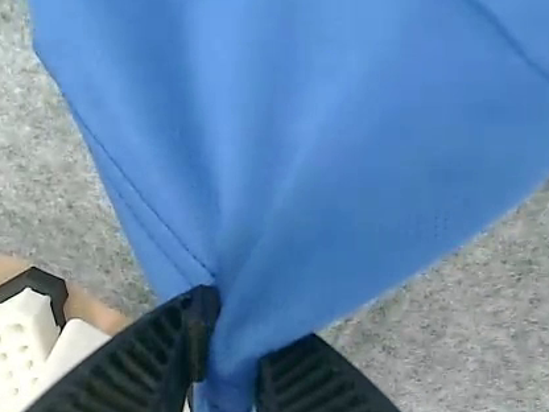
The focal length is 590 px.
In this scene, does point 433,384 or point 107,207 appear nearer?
point 107,207

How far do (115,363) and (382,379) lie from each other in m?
0.159

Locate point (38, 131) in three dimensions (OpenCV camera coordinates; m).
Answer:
(-0.078, -0.025, 0.197)

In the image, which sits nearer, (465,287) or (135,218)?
(135,218)

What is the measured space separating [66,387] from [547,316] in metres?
0.184

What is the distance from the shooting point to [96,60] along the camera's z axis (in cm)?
16.2

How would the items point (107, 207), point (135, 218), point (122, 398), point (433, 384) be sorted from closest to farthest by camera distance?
point (122, 398)
point (135, 218)
point (107, 207)
point (433, 384)

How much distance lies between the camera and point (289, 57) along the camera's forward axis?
15.6 centimetres

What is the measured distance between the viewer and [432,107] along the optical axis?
15.7 centimetres

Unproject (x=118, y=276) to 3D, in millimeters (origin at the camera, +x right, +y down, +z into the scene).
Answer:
(-58, 26, 220)

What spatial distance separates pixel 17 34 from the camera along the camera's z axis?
18.2 centimetres

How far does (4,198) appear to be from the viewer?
8.30 inches

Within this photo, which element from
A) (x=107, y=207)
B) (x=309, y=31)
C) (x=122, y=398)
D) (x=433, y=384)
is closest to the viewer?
(x=122, y=398)

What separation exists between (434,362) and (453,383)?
14mm

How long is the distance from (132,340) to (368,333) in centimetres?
13.5

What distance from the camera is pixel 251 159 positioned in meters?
0.161

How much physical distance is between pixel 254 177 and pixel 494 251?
0.320ft

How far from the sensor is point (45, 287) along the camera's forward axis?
22.6 centimetres

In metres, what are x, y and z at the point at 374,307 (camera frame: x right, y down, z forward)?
(0.037, 0.038, 0.224)

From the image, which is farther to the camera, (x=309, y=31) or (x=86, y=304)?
(x=86, y=304)

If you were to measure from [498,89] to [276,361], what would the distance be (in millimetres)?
95

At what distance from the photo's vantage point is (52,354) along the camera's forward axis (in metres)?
0.224

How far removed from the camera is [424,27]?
0.153m
